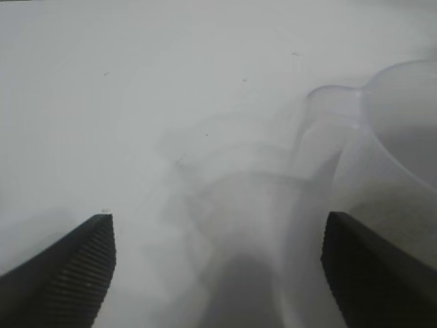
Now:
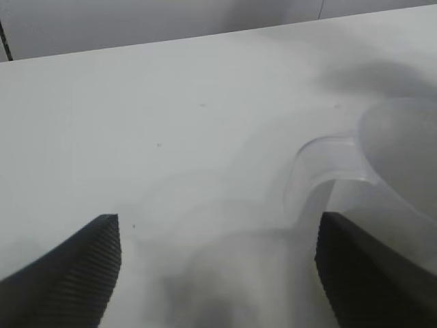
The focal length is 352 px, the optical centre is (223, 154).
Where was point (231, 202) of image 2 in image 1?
[293, 132]
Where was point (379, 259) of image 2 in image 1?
on the gripper
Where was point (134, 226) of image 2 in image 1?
[206, 131]
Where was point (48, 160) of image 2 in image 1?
[156, 72]
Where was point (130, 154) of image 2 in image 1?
[219, 79]
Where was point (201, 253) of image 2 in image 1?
[253, 163]
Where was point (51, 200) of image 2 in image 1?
[151, 100]
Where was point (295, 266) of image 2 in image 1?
[332, 193]
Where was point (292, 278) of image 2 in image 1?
[326, 201]
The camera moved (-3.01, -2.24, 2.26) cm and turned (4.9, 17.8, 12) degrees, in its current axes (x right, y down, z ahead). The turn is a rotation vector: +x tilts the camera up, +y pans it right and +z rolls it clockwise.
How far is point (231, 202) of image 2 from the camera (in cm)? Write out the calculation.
Match in image 1: (293, 132)
Lens distortion: small
With the camera's turn undone = (293, 132) rotated by (-4.9, -17.8, -12) degrees = (180, 160)
Disparity in x = 180 − 231 = -51 px
Pixels from centre = 180 − 223 = -43 px
Depth = (focal length × move right − pixels from centre × move ahead) ÷ disparity = (352 × (-3.01) − (-43) × 2.26) ÷ (-51) = (-1059.52 − (-97.18)) ÷ (-51) = -962.34 ÷ (-51) = 18.9 cm
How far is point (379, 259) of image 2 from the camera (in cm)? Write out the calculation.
Match in image 1: it moves with the camera, so can't triangulate
Estimated depth ≈ 8.8 cm
